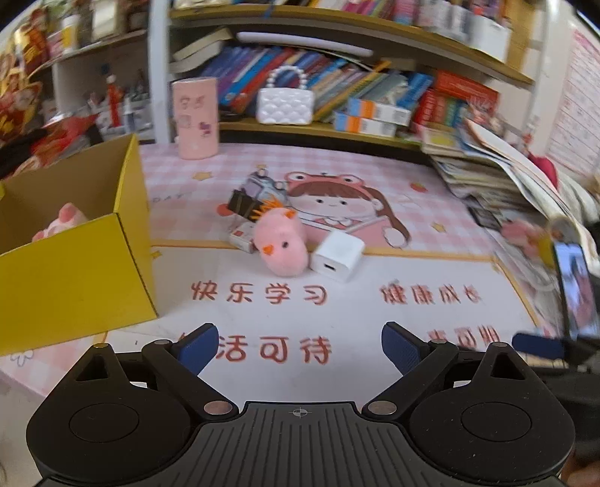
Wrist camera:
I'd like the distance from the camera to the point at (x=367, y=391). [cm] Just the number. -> 20.7
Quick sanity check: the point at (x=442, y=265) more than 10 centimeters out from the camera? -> Yes
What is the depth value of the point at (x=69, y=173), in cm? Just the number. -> 26.8
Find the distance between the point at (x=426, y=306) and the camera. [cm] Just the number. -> 28.1
